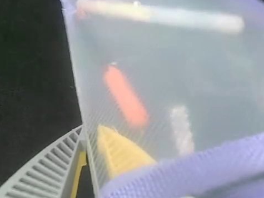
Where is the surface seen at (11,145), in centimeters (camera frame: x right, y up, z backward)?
(-14.7, -5.6, -30.3)

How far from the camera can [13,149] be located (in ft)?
0.993

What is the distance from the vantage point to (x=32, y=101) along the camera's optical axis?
0.300 m

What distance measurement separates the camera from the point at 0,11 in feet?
0.957

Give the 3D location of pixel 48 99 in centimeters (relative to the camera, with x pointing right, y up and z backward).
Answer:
(-10.1, -0.1, -29.9)

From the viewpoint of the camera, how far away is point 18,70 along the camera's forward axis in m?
0.298

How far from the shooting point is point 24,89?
0.981ft

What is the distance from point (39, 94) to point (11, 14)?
10.0 centimetres

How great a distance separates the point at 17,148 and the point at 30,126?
0.103 feet

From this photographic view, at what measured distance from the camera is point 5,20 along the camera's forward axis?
29.4 centimetres

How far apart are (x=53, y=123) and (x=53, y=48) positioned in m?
0.091

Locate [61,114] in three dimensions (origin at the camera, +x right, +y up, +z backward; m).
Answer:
(-0.085, -0.018, -0.301)

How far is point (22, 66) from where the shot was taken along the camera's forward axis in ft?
0.977

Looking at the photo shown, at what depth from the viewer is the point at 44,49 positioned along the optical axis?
11.69 inches

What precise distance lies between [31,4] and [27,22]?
0.075 feet

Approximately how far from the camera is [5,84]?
0.981ft
